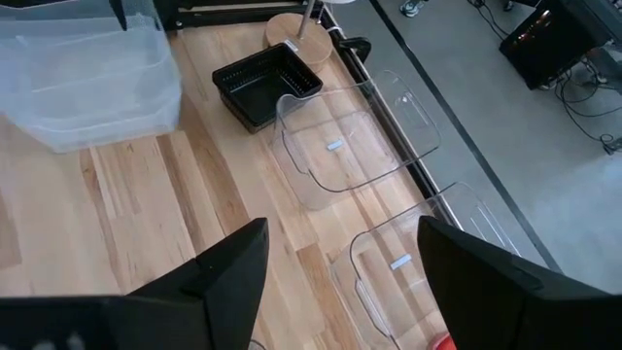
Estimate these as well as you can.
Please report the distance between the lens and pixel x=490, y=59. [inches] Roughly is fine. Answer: 101in.
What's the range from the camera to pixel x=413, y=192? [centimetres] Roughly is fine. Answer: 61cm.
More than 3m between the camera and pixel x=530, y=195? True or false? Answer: False.
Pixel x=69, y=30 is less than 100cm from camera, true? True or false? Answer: True.
